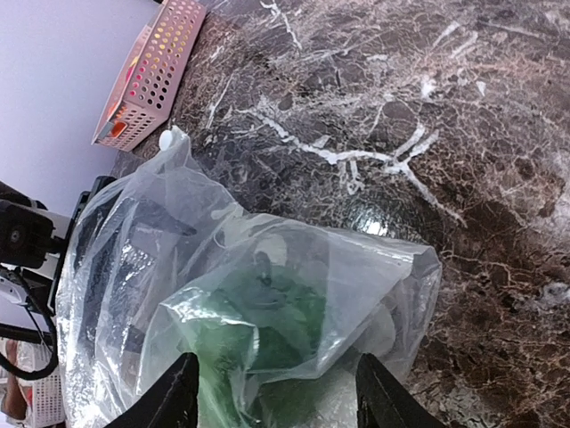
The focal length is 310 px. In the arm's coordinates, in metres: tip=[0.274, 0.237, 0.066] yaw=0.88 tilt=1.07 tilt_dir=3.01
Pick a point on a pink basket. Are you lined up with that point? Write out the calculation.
Pink basket: pixel (141, 100)
Going straight down, the gripper lands at: (284, 368)
Offset right in the image ≈ -0.273 m
Offset up in the image ≈ 0.314 m
Image right, in the arm's axes = (cos(yaw), sin(yaw)) = (cos(0.88), sin(0.88)) = (0.637, 0.771)
Image up, in the arm's axes = (-sin(yaw), cos(yaw)) = (-0.771, 0.637)
Move = offset right · image right + offset up · image up = -0.273 · (0.637, 0.771) + 0.314 · (-0.771, 0.637) = (-0.416, -0.010) m
New position = tip + move = (0.274, 0.237) + (-0.416, -0.010) = (-0.142, 0.227) m
Length of the move = √((-0.416)² + (-0.010)²) = 0.416 m
Lined up (within 0.02 m)? 0.416 ≥ 0.02, so no
